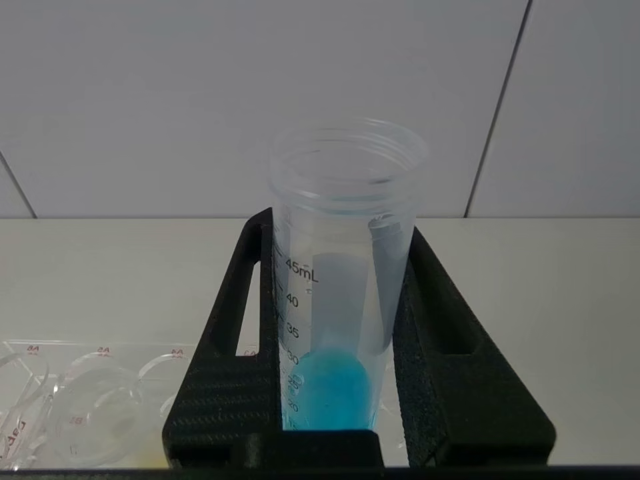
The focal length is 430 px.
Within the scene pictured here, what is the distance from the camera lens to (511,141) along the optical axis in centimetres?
34.5

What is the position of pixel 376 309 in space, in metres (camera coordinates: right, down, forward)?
(0.013, 0.016, 0.099)

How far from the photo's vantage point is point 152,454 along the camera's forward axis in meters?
0.243

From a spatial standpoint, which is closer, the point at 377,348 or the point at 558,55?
the point at 377,348

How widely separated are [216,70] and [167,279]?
166 mm

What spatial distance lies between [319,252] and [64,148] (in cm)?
33.7

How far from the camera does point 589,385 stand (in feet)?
0.931

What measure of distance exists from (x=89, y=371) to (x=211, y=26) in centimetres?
24.6

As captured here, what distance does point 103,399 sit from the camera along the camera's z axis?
267mm

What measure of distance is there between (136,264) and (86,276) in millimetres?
40

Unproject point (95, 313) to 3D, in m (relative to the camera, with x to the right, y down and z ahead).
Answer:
(-0.170, 0.056, 0.316)

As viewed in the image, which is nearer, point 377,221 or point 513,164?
point 377,221

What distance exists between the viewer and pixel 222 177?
364 millimetres

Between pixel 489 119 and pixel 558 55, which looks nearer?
pixel 558 55

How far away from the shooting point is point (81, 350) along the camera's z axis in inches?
11.54

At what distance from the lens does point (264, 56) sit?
29.6 centimetres

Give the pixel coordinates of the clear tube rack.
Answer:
(6, 393)

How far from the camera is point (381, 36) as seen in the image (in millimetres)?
290
